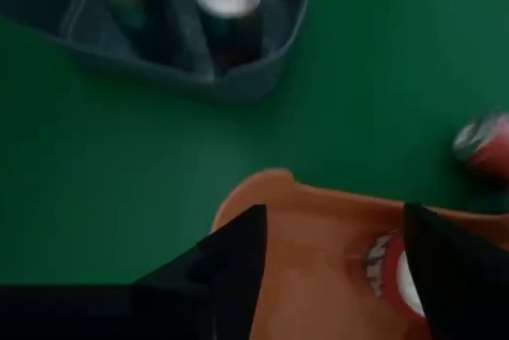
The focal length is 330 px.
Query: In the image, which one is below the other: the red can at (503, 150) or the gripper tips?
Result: the gripper tips
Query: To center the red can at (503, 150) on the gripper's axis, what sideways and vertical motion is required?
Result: right: 19.5 cm, then down: 4.6 cm
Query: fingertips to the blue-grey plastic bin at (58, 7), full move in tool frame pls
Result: left: 26.4 cm, then up: 9.0 cm, then forward: 28.0 cm
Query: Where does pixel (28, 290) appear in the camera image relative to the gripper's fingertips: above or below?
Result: below
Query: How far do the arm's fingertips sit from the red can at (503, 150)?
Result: roughly 29.2 cm
